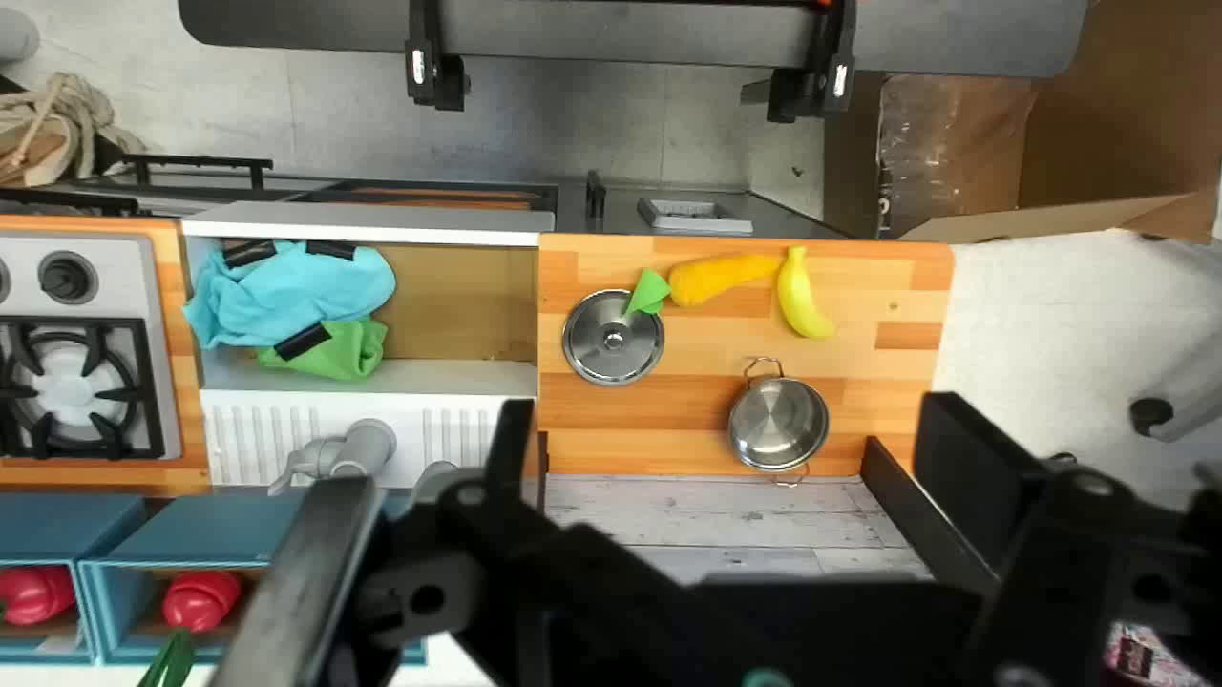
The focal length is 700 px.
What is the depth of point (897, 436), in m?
0.712
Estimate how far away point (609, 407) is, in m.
0.694
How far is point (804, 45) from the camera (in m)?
0.577
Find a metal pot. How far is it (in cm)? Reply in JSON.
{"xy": [778, 416], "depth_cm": 69.9}
